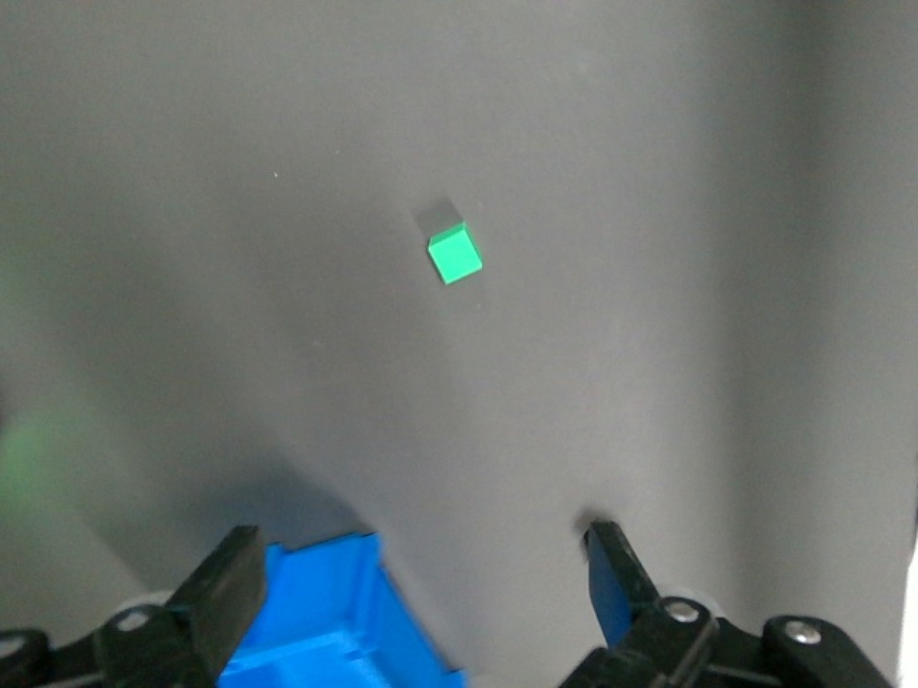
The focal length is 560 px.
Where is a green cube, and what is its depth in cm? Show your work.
Location: (453, 251)
Endpoints: (443, 231), (466, 276)
Span in the image = sqrt((466 - 443)^2 + (276 - 231)^2) = 51 px
True span: about 4.3 cm
Depth = focal length * true span / span in the image = 560 * 4.3 / 51 = 47.2 cm
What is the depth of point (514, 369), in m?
0.555
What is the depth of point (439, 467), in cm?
60.9
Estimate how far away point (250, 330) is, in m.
0.536
